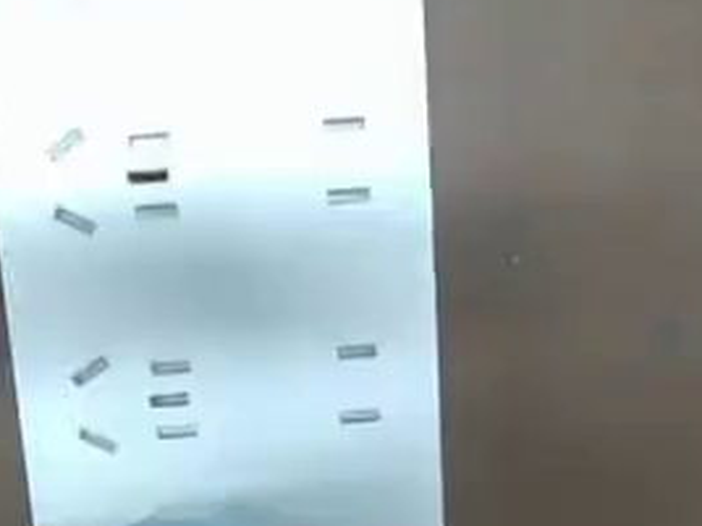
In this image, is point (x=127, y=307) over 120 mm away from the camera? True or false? true
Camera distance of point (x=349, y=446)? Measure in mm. 192 mm
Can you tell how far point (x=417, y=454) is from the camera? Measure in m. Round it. 0.19 m
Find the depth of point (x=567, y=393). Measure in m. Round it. 0.22 m
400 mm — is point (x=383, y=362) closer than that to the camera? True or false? true
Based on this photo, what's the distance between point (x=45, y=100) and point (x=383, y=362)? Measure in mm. 78 mm
